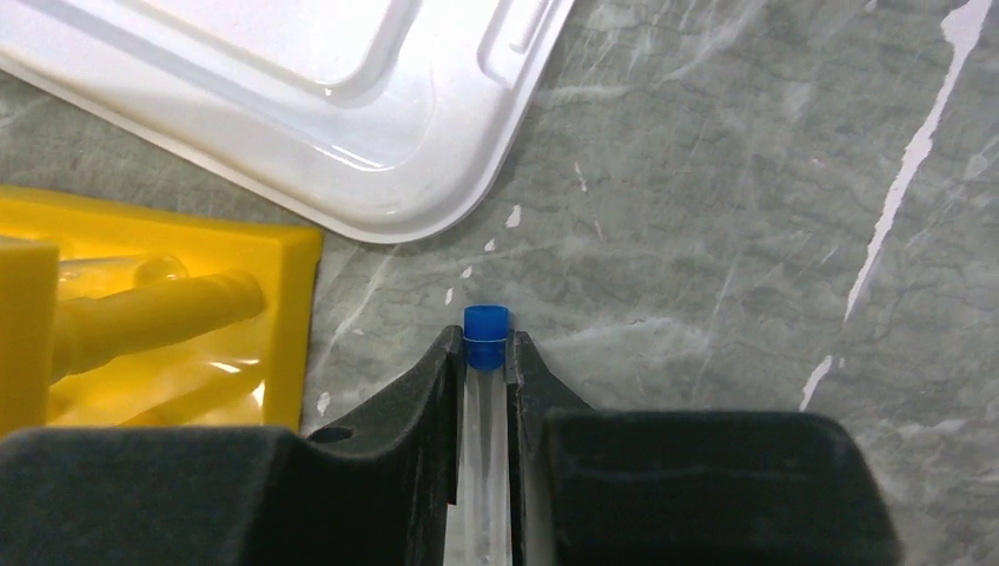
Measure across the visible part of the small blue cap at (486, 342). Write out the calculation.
True size ≈ 1.9 cm
Edge pixels: (486, 304), (486, 370)
Size in the image = 370 - 304 = 66 px
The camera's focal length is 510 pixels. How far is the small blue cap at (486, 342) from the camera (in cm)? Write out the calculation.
Distance = focal length × true size / size in the image = 510 × 1.9 / 66 = 14.7 cm
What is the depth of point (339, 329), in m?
0.156
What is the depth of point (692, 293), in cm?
15.0
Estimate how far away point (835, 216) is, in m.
0.146
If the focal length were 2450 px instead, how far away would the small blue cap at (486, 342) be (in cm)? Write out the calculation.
Distance = focal length × true size / size in the image = 2450 × 1.9 / 66 = 70.5 cm
